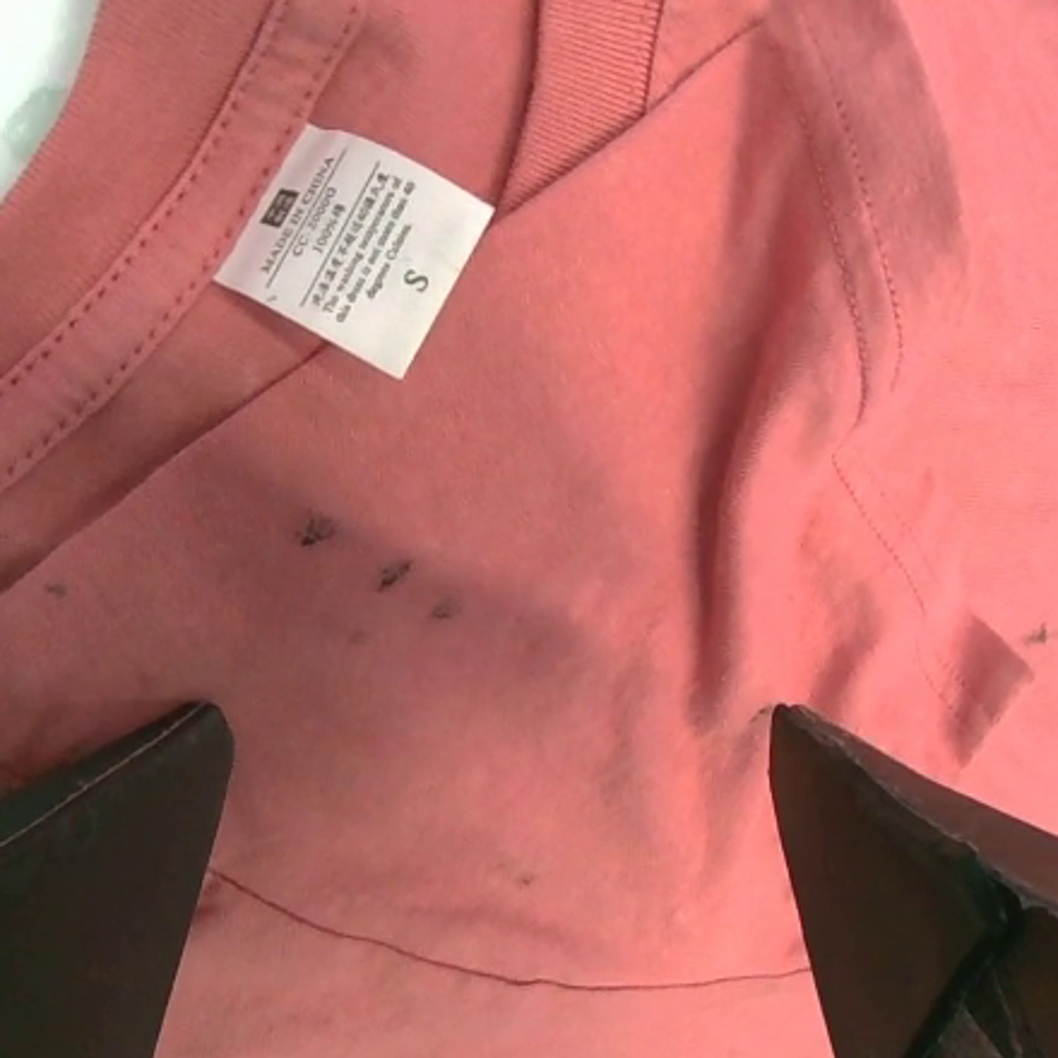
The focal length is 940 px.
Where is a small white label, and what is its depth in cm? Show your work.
Position in the image: (354, 248)
Edges: (266, 195), (447, 294)
Size in the image = sqrt((447 - 266)^2 + (294 - 195)^2) = 206 px
Physical size: about 3.1 cm
Depth = focal length * physical size / size in the image = 940 * 3.1 / 206 = 14.1 cm
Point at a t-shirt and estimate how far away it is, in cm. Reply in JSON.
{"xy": [852, 381], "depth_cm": 19.1}
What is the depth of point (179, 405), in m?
0.14
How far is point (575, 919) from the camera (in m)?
0.20
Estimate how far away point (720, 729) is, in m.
0.21
